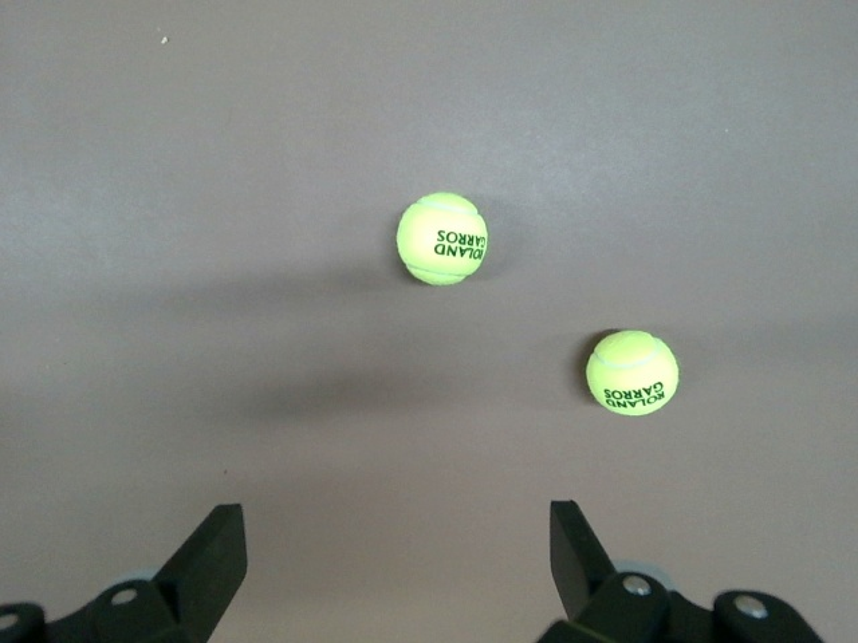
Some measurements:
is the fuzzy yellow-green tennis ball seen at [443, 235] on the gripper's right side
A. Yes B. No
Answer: A. Yes
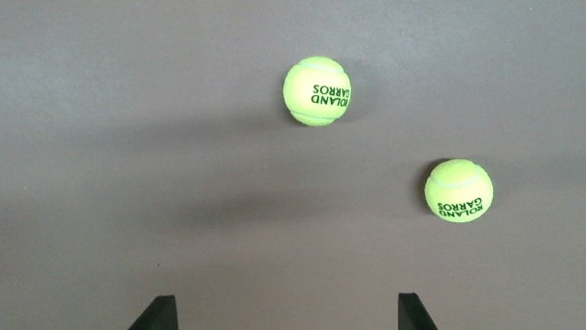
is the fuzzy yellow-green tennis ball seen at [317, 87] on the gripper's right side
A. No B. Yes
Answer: B. Yes
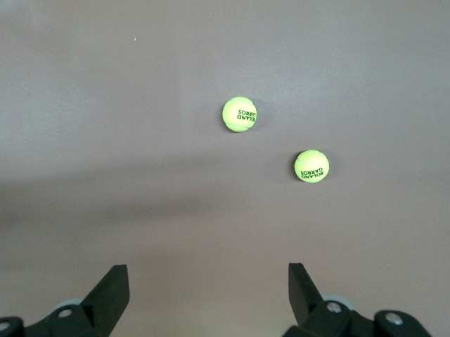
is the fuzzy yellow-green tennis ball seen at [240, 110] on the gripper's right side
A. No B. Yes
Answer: B. Yes
